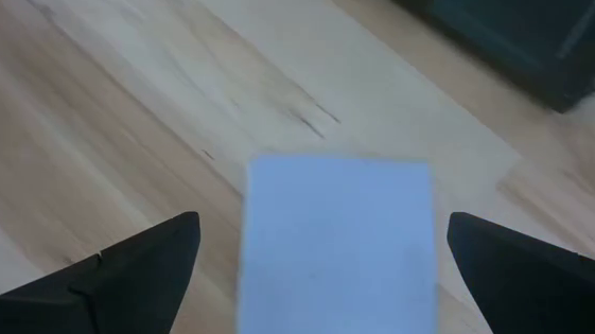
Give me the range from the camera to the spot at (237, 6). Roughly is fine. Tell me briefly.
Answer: 17 centimeters.
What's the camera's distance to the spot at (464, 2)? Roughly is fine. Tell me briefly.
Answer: Approximately 17 centimeters.
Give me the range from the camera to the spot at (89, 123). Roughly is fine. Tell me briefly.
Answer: It's roughly 15 centimeters from the lens.
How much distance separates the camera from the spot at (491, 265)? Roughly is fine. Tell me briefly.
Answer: Maybe 9 centimeters.
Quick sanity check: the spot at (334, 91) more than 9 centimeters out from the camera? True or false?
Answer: True.
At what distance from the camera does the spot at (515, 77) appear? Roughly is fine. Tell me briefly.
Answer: 16 centimeters from the camera.
